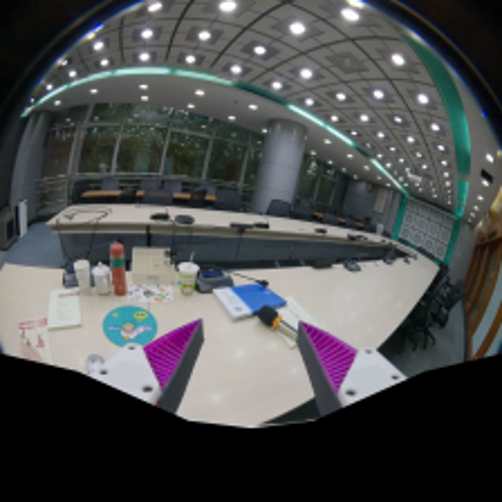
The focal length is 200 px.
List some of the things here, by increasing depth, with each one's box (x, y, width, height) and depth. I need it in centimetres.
- white bottle: [92, 262, 20, 34], 62.2 cm
- red bottle: [110, 242, 18, 54], 63.7 cm
- black conference microphone: [258, 305, 40, 36], 74.8 cm
- green white cup: [179, 262, 20, 34], 78.8 cm
- black office chair: [143, 188, 30, 18], 277.4 cm
- black office chair: [188, 188, 18, 20], 326.7 cm
- black office chair: [101, 177, 18, 13], 328.0 cm
- black office chair: [215, 188, 27, 23], 361.0 cm
- black office chair: [267, 199, 24, 18], 411.6 cm
- black office chair: [164, 179, 18, 14], 435.0 cm
- black office chair: [323, 213, 15, 13], 454.3 cm
- black office chair: [291, 199, 23, 23], 490.7 cm

